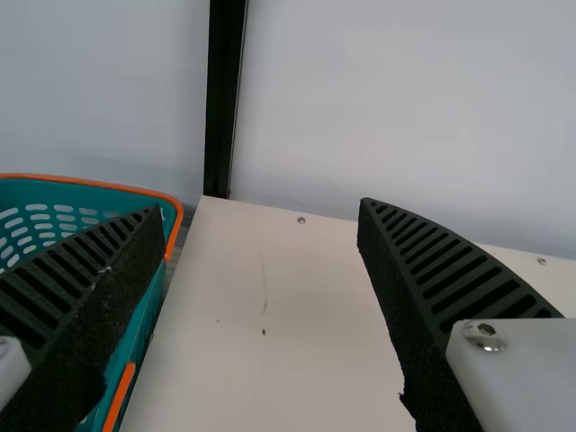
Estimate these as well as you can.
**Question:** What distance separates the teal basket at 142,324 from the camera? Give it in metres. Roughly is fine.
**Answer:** around 0.35 metres

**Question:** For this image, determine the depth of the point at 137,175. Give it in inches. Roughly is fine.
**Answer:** around 25 inches

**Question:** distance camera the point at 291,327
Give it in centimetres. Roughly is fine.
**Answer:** around 44 centimetres

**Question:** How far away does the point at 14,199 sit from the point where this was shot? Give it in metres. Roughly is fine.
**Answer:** around 0.49 metres

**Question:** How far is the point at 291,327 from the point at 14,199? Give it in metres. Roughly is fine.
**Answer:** around 0.42 metres

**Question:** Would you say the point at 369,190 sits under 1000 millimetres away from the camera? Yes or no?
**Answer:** yes

